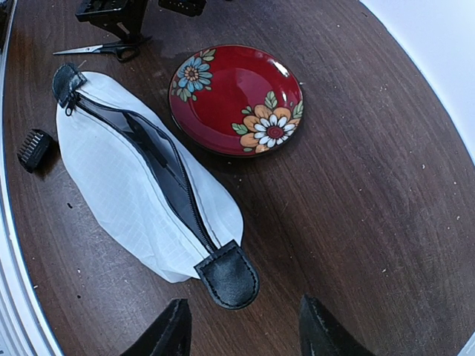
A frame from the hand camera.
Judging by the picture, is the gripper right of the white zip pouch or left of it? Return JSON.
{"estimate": "right"}
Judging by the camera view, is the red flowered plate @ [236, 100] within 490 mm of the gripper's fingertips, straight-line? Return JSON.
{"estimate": true}
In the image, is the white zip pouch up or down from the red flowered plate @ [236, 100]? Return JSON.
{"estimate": "down"}
